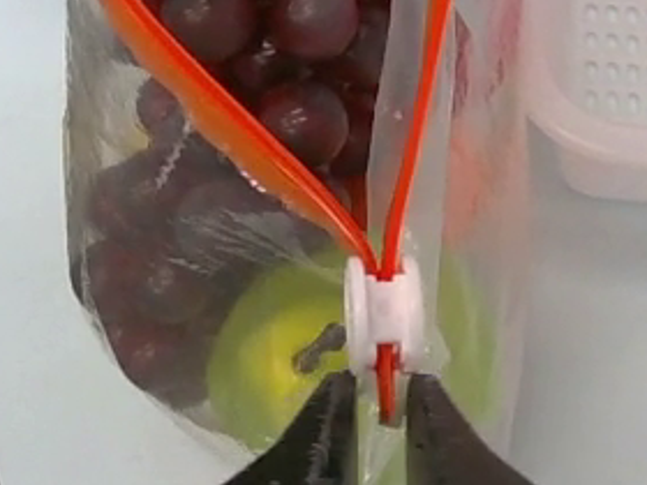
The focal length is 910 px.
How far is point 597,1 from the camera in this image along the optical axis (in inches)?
16.53

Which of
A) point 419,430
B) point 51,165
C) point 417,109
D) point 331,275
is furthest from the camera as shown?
point 51,165

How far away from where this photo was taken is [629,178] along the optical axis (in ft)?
1.137

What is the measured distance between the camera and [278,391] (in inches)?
7.22

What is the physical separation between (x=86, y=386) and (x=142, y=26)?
24.5cm

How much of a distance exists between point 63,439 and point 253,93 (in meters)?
0.214

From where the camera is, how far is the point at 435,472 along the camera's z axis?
0.331 ft

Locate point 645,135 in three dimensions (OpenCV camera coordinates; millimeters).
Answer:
(102, -34, 282)

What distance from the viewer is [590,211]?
38.4cm

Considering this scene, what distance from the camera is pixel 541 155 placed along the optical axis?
0.395 meters

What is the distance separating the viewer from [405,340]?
14.1cm

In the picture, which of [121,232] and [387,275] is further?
[121,232]

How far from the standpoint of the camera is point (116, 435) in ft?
1.171

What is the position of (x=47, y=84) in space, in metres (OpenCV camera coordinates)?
(-0.124, -0.071, 0.423)

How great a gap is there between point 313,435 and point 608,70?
1.103 ft

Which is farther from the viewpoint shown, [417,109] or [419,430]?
[417,109]

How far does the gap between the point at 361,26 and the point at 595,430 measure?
21.8cm
